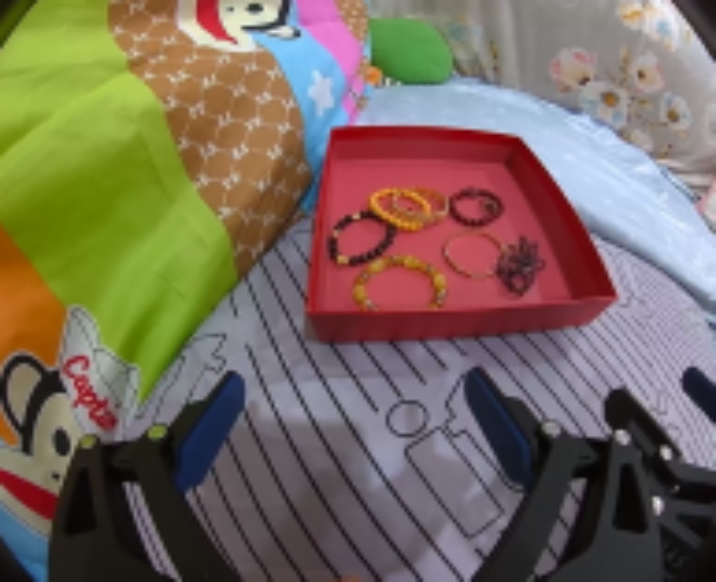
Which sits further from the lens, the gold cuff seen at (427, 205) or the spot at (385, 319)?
The gold cuff seen at (427, 205).
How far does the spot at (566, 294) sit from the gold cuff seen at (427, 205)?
163 mm.
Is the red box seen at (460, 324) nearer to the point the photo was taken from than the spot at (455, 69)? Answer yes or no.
Yes.
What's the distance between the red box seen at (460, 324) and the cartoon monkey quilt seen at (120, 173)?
262 mm.
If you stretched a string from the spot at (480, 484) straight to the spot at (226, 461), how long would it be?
157 mm.
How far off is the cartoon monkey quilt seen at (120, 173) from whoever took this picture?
138 mm.
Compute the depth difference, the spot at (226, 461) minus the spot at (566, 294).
-74 mm.
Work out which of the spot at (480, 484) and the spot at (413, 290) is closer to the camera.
The spot at (480, 484).
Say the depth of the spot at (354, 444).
155 mm.
